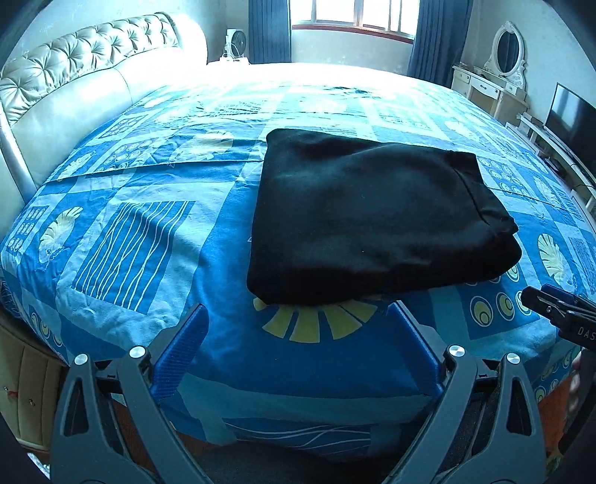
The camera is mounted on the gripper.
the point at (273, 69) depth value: 0.989 m
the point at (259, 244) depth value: 0.170 m
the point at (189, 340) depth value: 0.089 m
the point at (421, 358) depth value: 0.071 m
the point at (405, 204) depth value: 0.200 m
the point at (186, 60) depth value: 1.022 m
